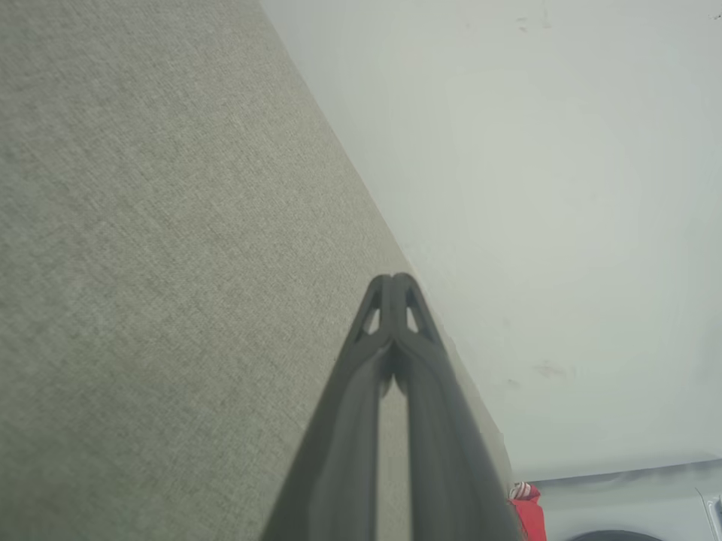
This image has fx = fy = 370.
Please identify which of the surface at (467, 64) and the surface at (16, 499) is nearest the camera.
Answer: The surface at (16, 499)
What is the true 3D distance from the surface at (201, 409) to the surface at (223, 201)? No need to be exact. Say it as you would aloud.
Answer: One hundred eleven millimetres
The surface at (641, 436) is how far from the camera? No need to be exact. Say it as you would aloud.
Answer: Nine hundred eleven millimetres
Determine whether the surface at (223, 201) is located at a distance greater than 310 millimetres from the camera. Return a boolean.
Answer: False
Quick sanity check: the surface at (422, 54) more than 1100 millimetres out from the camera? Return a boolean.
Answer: False
